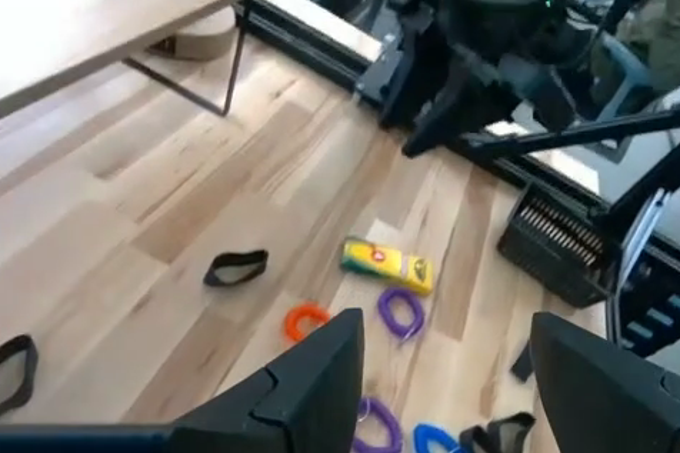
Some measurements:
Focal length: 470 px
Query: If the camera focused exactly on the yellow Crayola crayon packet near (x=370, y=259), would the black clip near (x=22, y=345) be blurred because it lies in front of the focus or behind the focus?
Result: in front of the focus
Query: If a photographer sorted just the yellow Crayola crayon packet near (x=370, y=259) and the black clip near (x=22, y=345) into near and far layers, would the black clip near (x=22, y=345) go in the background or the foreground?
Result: the foreground
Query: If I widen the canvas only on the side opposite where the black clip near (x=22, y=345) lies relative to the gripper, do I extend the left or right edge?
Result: right
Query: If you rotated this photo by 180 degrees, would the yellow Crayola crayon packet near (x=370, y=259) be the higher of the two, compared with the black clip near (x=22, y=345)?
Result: no
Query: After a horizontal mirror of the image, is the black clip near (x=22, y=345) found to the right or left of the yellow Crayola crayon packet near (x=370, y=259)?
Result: right
